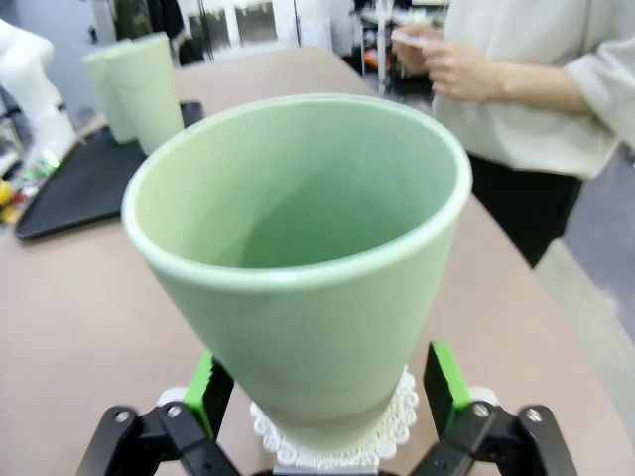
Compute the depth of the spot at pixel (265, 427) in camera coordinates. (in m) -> about 0.186m
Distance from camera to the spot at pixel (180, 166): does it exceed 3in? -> yes
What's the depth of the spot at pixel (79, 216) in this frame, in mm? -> about 365mm
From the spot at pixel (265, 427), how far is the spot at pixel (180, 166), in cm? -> about 15.4cm
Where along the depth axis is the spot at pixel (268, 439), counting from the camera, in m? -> about 0.180m
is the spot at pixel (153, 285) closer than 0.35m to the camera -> yes
